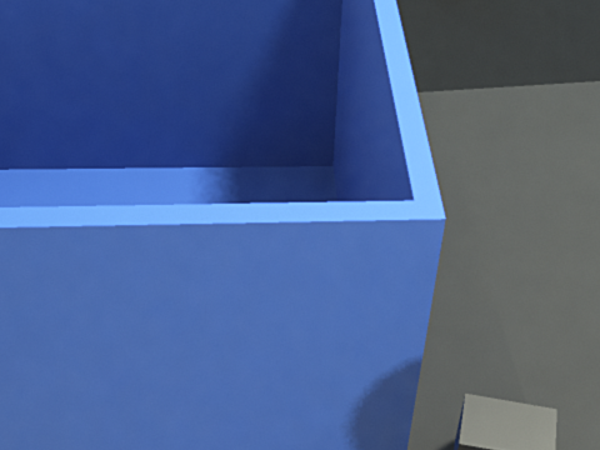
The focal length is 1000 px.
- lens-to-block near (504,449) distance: 505 mm.
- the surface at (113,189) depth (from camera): 704 mm.
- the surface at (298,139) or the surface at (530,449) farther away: The surface at (298,139).
